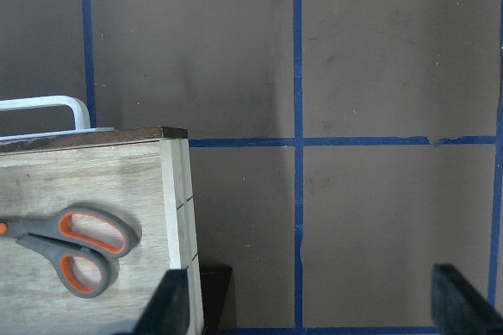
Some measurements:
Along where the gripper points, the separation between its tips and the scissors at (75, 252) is 18.6 cm.
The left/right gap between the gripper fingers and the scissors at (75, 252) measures 19.4 cm left.
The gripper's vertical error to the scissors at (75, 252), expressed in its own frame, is 7.2 cm down.
